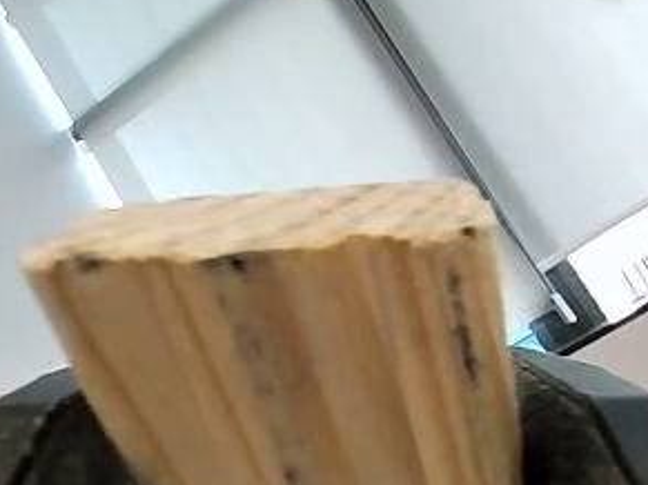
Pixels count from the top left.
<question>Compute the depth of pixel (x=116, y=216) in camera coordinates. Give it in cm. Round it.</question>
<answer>8 centimeters</answer>
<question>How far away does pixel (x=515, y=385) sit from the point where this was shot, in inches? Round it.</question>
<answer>3 inches</answer>
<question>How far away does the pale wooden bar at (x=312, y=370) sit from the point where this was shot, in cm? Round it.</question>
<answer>6 centimeters</answer>
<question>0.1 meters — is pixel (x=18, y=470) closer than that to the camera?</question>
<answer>yes</answer>
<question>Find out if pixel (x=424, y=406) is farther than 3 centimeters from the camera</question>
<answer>yes</answer>
